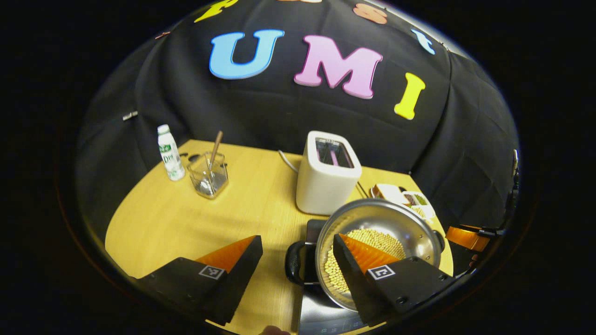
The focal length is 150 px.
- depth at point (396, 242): 0.25 m
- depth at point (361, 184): 0.49 m
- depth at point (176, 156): 0.33 m
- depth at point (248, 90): 0.53 m
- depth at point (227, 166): 0.48 m
